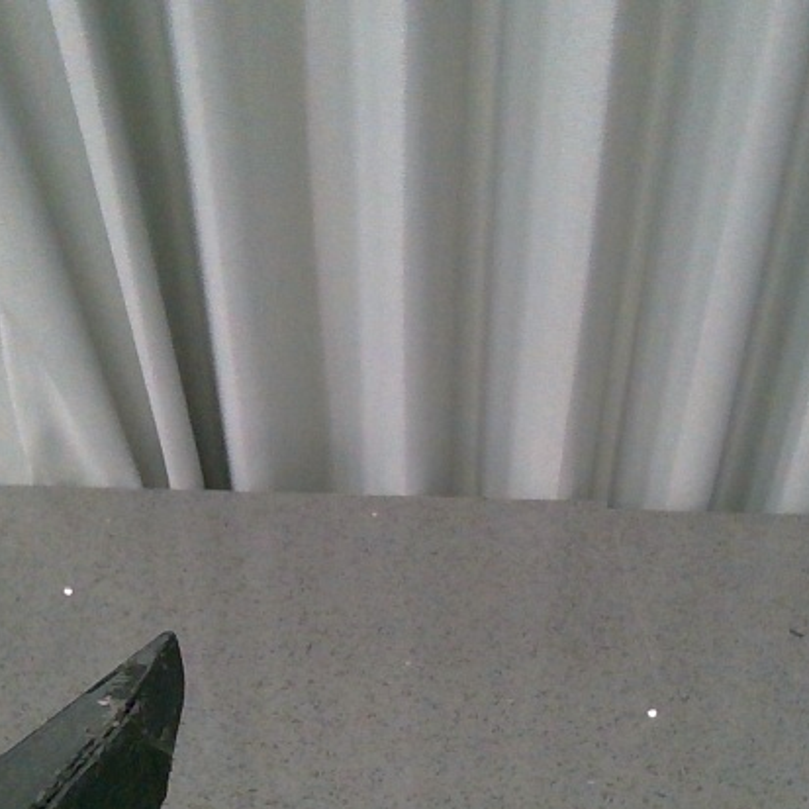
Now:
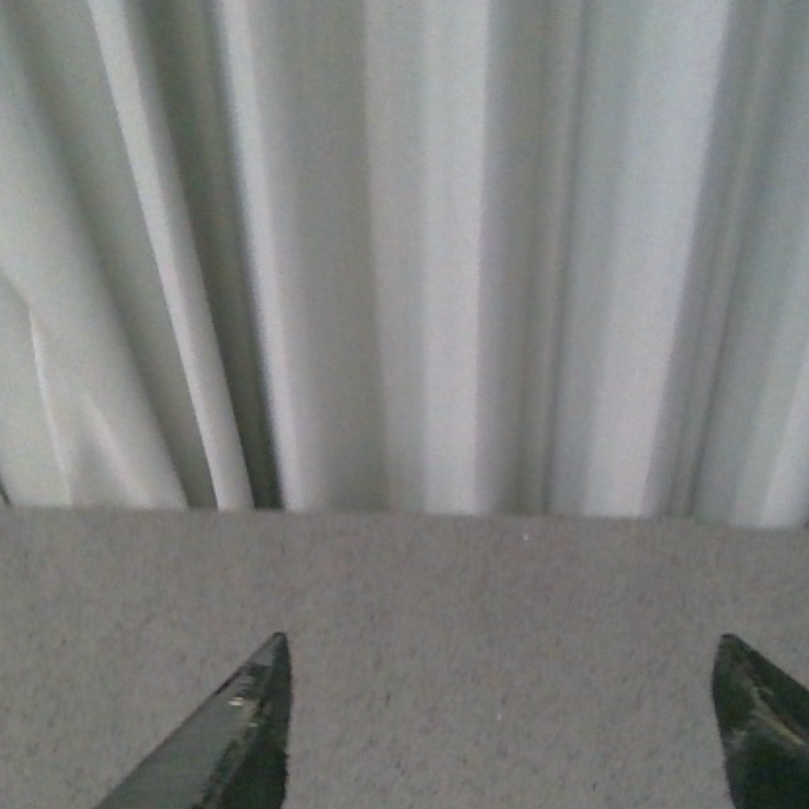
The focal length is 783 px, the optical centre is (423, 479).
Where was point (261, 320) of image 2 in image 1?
[209, 312]
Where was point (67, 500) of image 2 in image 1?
[29, 478]
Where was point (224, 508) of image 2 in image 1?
[175, 487]
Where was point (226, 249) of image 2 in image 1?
[178, 248]
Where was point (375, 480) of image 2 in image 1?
[317, 466]
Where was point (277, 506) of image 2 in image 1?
[226, 486]
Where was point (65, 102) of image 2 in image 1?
[33, 112]
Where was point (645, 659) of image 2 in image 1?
[544, 617]
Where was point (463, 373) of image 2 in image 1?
[393, 363]
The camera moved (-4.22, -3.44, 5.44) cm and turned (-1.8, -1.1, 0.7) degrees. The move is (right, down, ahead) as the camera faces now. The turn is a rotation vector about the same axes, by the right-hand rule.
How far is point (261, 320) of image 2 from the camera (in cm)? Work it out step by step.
Match in image 1: (209, 312)
Lens distortion: small
Corrected for the turn = (209, 312) rotated by (1.8, 1.1, -0.7) degrees = (221, 290)
Shift in x = 221 − 261 = -40 px
Pixels from centre = 221 − 423 = -202 px
Depth = (focal length × move right − pixels from centre × move ahead) ÷ shift = (783 × (-4.22) − (-202) × 5.44) ÷ (-40) = (-3304.26 − (-1098.88)) ÷ (-40) = -2205.38 ÷ (-40) = 55.1 cm
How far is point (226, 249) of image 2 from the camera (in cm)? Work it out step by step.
Match in image 1: (178, 248)
Lens distortion: small
Corrected for the turn = (178, 248) rotated by (1.8, 1.1, -0.7) degrees = (189, 225)
Shift in x = 189 − 226 = -37 px
Pixels from centre = 189 − 423 = -234 px
Depth = (focal length × move right − pixels from centre × move ahead) ÷ shift = (783 × (-4.22) − (-234) × 5.44) ÷ (-37) = (-3304.26 − (-1272.96)) ÷ (-37) = -2031.3 ÷ (-37) = 54.9 cm
